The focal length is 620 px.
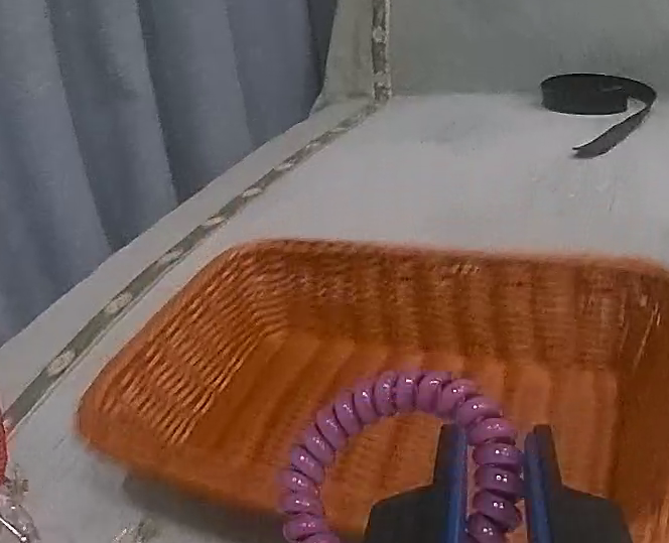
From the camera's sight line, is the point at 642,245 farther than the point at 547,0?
No

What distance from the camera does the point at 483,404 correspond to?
0.408ft

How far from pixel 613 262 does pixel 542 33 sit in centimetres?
79.6

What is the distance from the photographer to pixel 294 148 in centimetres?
89.7

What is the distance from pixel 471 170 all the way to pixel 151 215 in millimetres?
450

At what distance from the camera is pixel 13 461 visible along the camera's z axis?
0.373 m

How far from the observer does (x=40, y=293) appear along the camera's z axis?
0.732 m

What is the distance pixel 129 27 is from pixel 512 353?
2.201 feet

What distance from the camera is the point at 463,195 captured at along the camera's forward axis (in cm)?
60.6

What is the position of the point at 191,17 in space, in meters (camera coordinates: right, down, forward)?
(-0.224, -0.363, 0.841)

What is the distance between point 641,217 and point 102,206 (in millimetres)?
668

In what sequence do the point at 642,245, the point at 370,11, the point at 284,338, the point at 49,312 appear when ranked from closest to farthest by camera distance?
the point at 284,338, the point at 642,245, the point at 49,312, the point at 370,11

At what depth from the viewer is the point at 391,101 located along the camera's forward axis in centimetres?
108.4

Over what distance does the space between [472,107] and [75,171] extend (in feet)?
1.968

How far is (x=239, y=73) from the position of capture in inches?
39.64

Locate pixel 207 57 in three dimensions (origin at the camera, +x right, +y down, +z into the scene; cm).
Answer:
(-20.3, -31.5, 88.5)

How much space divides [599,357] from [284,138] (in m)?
0.738

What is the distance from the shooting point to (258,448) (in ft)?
1.047

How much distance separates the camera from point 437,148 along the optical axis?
768mm

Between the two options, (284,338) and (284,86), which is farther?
(284,86)

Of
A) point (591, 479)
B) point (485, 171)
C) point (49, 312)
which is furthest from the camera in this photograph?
point (485, 171)

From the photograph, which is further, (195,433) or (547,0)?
(547,0)

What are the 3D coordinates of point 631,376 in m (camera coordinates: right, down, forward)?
(0.157, 0.056, 0.301)
